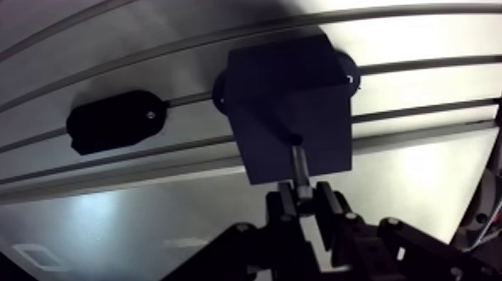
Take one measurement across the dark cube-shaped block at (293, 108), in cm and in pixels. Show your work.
Physical span: about 7.4 cm
Edge pixels: (227, 118), (349, 100)
Span in pixels = sqrt((349 - 227)^2 + (118 - 100)^2) = 123 px
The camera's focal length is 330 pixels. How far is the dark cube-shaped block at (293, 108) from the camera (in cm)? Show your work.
Distance = focal length * physical span / span in pixels = 330 * 7.4 / 123 = 19.9 cm
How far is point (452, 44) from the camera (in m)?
0.217
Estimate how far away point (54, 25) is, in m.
0.218
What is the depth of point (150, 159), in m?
0.322
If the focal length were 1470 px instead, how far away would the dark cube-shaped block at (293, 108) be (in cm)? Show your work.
Distance = focal length * physical span / span in pixels = 1470 * 7.4 / 123 = 88.4 cm
